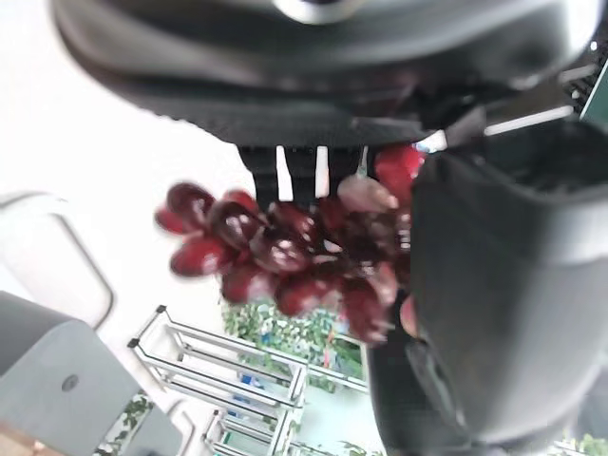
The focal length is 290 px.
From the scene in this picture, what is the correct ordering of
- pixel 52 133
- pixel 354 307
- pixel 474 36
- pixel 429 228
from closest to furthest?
pixel 474 36 → pixel 429 228 → pixel 354 307 → pixel 52 133

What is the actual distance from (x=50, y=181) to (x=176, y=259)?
0.831 metres

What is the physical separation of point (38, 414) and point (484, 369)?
22.85 inches

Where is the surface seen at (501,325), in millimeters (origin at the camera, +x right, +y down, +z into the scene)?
(39, 19, 63)

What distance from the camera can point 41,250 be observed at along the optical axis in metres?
0.702

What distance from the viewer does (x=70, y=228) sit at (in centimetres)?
76.5

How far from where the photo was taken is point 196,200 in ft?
0.384

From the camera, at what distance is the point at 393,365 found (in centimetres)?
16.9

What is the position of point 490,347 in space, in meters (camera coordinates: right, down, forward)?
(0.040, 0.025, 0.067)

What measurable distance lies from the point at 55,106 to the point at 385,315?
89.2cm

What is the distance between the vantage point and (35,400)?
38.7 cm

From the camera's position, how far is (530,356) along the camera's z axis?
0.063 meters

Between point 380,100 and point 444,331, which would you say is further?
point 444,331

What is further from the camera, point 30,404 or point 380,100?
point 30,404

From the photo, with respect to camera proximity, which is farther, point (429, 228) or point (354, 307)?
point (354, 307)

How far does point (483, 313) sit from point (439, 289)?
11 mm

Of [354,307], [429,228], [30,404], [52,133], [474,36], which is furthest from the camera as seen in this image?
[52,133]

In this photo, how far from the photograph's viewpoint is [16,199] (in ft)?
2.069

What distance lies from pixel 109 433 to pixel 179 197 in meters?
0.670

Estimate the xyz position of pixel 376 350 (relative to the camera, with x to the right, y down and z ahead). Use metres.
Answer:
(0.035, 0.068, 0.174)

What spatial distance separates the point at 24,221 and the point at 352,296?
870mm

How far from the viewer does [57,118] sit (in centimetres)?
66.8

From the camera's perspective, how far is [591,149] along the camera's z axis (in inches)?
1.95
